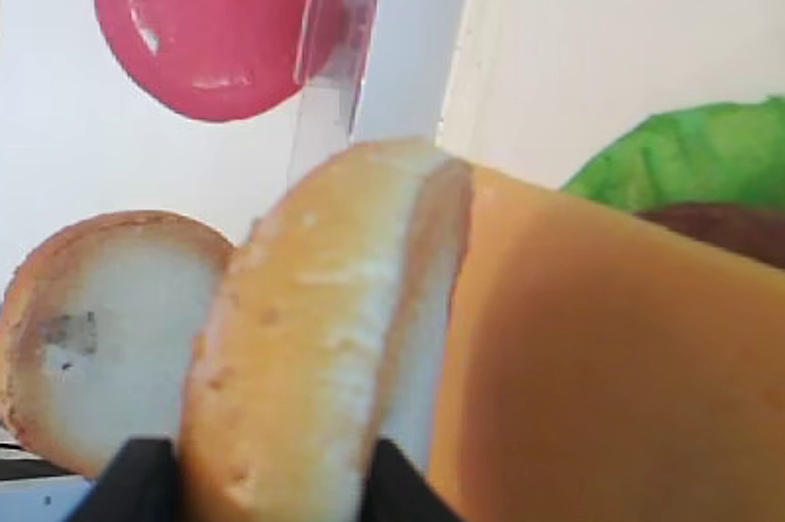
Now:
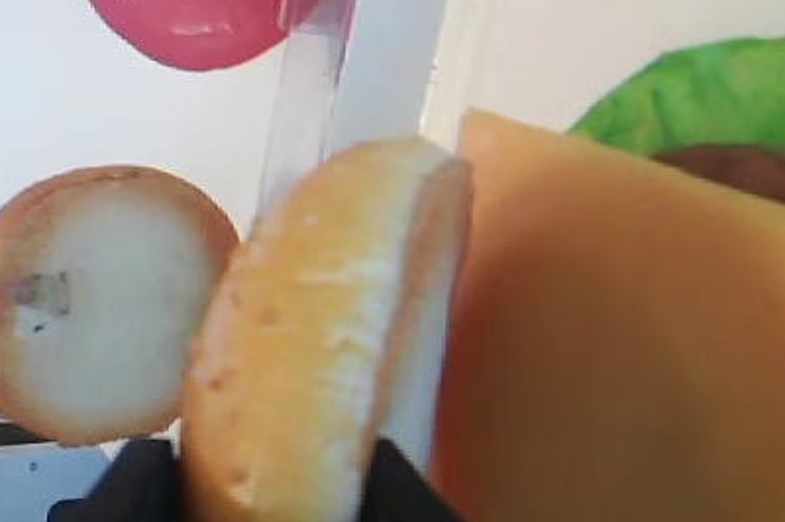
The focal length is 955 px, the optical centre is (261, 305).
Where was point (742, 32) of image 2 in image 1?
[727, 94]
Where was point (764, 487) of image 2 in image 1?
[745, 519]
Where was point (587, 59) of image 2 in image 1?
[584, 116]
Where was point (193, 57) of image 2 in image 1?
[213, 109]
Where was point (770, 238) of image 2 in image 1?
[746, 292]
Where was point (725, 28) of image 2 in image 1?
[710, 90]
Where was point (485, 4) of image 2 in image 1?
[488, 62]
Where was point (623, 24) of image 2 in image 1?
[616, 84]
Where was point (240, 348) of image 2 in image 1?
moved
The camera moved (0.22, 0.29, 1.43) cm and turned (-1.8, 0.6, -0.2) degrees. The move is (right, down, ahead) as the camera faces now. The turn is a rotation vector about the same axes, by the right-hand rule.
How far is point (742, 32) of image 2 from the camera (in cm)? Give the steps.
Match in image 1: (727, 94)
Lens distortion: small
Without the rotation = (727, 94) rotated by (1.8, -0.6, 0.2) degrees = (719, 65)
Parallax in y = 65 - 32 = 33 px
Pixels from centre = 65 - 305 = -240 px
Depth = (focal length × move down - pixels from centre × move ahead) / parallax = (955 × 0.29 - (-240) × 1.43) / 33 = (276.95 - (-343.2)) / 33 = 620.15 / 33 = 18.8 cm
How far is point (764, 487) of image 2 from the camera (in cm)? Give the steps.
Match in image 1: (745, 519)
Lens distortion: small
Without the rotation = (745, 519) rotated by (1.8, -0.6, 0.2) degrees = (729, 488)
Parallax in x = 729 - 764 = -35 px
Pixels from centre = 729 - 261 = 468 px
Depth = (focal length × move right - pixels from centre × move ahead) / parallax = (955 × 0.22 - 468 × 1.43) / (-35) = (210.1 - 669.24) / (-35) = -459.14 / (-35) = 13.1 cm
